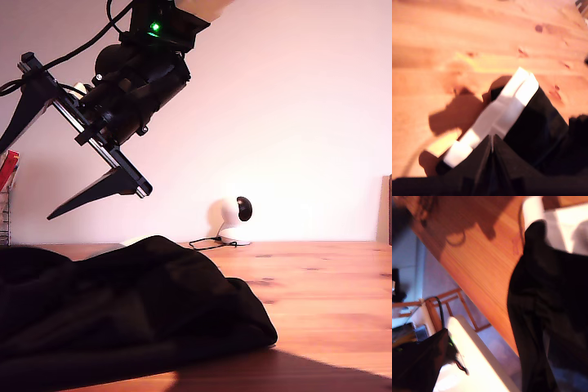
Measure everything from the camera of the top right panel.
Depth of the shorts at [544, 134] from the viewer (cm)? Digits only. 31.8
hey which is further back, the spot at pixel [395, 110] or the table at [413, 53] table at [413, 53]
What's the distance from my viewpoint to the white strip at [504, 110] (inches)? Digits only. 12.2
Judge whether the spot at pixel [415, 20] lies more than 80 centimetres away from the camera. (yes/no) no
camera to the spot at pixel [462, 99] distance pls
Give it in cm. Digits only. 33.2
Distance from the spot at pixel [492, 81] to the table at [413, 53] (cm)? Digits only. 15.8
